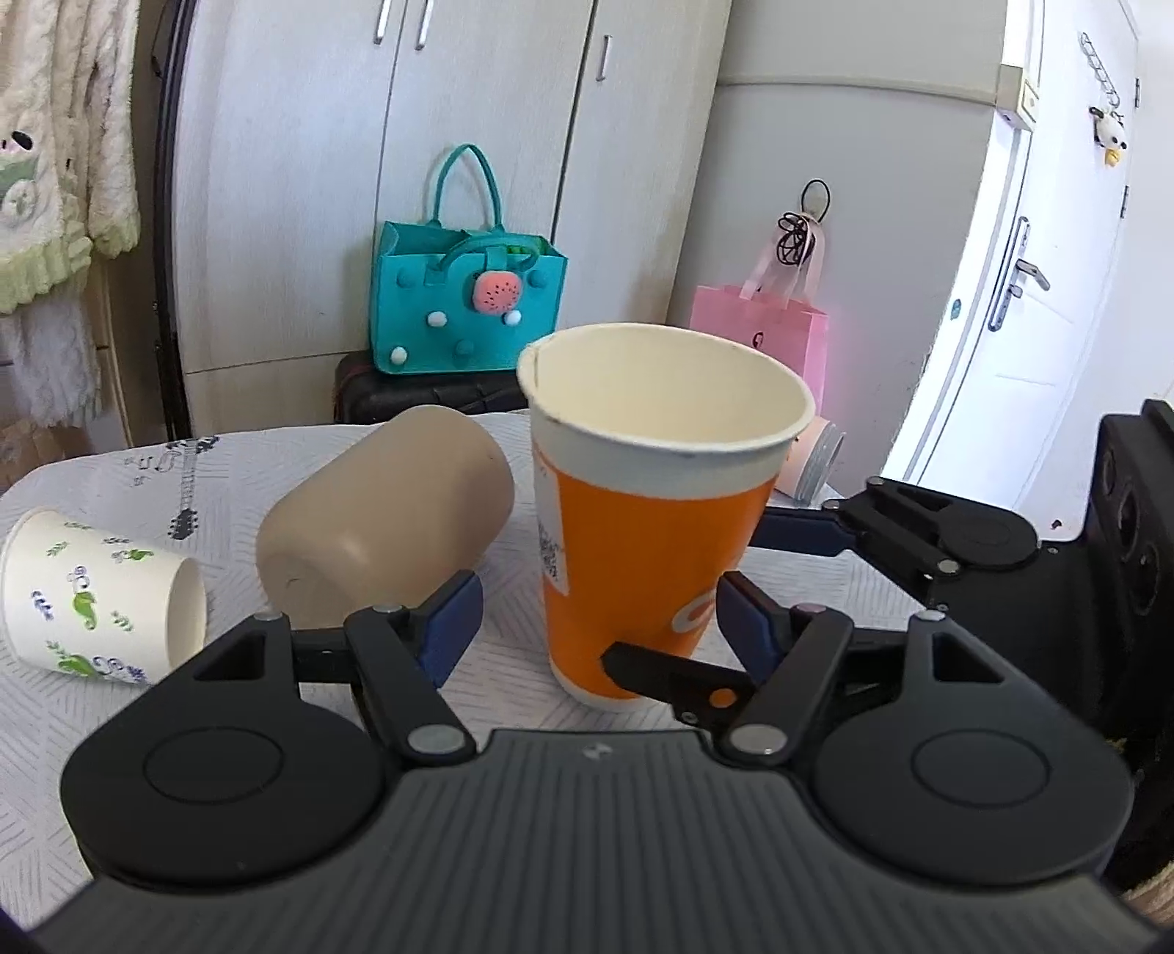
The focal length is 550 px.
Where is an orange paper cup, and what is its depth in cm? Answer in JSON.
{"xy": [711, 419], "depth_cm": 17.6}
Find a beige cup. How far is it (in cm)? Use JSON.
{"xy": [405, 508], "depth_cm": 18.9}
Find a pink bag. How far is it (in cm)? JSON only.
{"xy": [784, 326], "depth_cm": 89.7}
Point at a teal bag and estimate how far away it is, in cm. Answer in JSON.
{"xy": [454, 299], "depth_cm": 74.7}
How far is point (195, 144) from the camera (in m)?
0.553
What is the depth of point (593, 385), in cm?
17.4
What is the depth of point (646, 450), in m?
0.123
